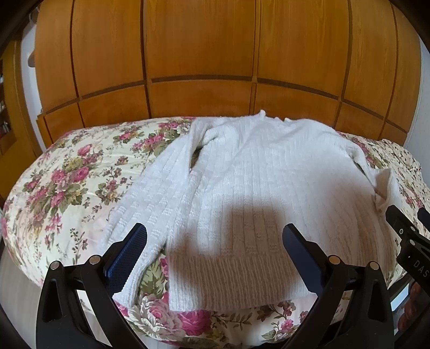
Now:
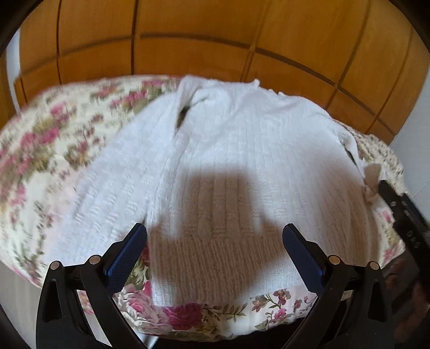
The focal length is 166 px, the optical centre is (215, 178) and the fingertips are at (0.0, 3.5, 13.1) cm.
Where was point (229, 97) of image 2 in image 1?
[237, 132]
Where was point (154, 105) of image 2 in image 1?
[171, 147]
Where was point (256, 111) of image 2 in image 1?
[261, 143]
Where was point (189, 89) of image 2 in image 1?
[200, 130]
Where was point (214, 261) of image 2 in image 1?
[221, 276]
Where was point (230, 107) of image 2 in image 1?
[238, 142]
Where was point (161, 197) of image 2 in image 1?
[179, 225]
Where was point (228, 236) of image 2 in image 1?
[234, 254]
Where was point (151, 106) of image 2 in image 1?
[168, 149]
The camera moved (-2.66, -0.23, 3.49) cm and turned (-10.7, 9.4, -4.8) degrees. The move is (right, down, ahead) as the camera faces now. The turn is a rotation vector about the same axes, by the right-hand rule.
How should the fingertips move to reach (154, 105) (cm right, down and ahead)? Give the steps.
In image 1: (171, 147)
Lens distortion: too large to triangulate
Depth by eye ≈ 25.6 cm
Right of the camera ≈ -10.7 cm
Down from the camera ≈ -12.8 cm
Offset = (right, down, depth) - fingertips = (-10.7, -12.8, 25.6) - (0.0, 3.5, 13.1) = (-10.7, -16.3, 12.5) cm
Between the fingers? no
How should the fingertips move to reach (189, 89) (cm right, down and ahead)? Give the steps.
In image 1: (200, 130)
Lens distortion: too large to triangulate
Depth by eye ≈ 28.2 cm
Right of the camera ≈ -4.9 cm
Down from the camera ≈ -17.0 cm
Offset = (right, down, depth) - fingertips = (-4.9, -17.0, 28.2) - (0.0, 3.5, 13.1) = (-4.9, -20.5, 15.1) cm
Between the fingers? no
